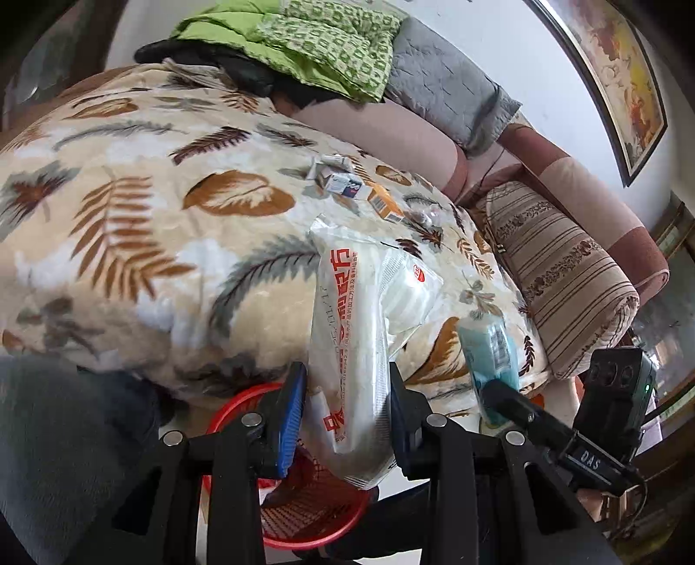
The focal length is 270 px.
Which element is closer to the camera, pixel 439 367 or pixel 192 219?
pixel 192 219

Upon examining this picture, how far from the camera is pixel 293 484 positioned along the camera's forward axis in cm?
35.2

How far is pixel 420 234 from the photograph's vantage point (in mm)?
539

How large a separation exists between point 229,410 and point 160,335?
111 mm

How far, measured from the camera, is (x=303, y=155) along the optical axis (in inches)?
18.53

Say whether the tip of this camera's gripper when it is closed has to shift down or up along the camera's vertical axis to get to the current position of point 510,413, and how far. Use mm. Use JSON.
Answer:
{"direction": "down", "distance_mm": 39}

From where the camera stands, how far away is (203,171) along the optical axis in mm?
287

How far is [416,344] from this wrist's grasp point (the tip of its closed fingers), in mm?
226

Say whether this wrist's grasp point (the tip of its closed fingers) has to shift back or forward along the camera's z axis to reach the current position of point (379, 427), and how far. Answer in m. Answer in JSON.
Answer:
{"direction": "back", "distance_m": 0.042}

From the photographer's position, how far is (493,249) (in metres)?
0.760

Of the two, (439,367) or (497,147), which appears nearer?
(439,367)

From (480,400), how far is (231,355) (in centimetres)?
23.2

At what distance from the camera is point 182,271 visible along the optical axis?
213mm

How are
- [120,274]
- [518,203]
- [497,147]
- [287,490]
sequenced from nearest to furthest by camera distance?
1. [120,274]
2. [287,490]
3. [518,203]
4. [497,147]

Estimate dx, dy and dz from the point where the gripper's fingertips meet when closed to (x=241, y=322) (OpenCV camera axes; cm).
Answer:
(-9.5, -1.3, 10.8)

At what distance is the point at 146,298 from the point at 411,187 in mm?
737

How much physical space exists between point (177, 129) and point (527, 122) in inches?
58.61

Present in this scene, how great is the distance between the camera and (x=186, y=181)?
259 millimetres

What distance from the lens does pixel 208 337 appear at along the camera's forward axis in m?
0.229

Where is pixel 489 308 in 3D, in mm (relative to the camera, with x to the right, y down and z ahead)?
(302, 17, 492)

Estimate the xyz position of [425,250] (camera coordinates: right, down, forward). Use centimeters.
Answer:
(15.7, -9.4, 48.4)

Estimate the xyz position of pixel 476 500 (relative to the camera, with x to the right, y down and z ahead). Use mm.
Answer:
(31, 47, 43)

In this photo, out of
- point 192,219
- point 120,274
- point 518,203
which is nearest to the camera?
point 120,274

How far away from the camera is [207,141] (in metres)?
0.340

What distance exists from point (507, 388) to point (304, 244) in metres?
0.253

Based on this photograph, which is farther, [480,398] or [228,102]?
[228,102]

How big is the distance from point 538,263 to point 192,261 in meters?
0.861
